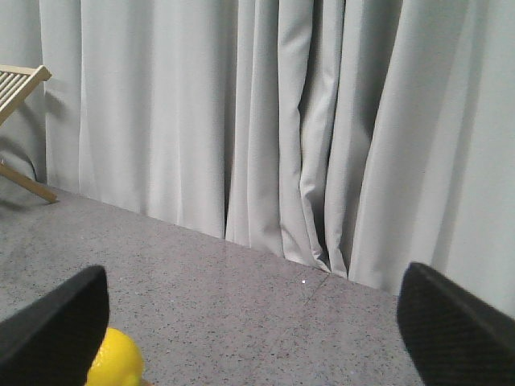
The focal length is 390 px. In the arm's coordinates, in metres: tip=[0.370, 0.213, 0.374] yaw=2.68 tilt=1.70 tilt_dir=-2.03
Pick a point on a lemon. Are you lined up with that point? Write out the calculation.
Lemon: at (117, 366)
Going straight down, the gripper lands: below the image
Gap right in the image ≈ -0.108 m
Gap up in the image ≈ 0.165 m
Image right, in the arm's axes = (cos(yaw), sin(yaw)) = (cos(2.68), sin(2.68)) = (-0.895, 0.445)
Image up, in the arm's axes = (-sin(yaw), cos(yaw)) = (-0.445, -0.895)
Move = gap right × image right + gap up × image up = -0.108 × (-0.895, 0.445) + 0.165 × (-0.445, -0.895) = (0.023, -0.196) m
Goal = tip + move = (0.370, 0.213) + (0.023, -0.196) = (0.393, 0.017) m
Length of the move = √(0.023² + (-0.196)²) = 0.197 m
Lined up (within 0.02 m)? 0.197 ≥ 0.02, so no
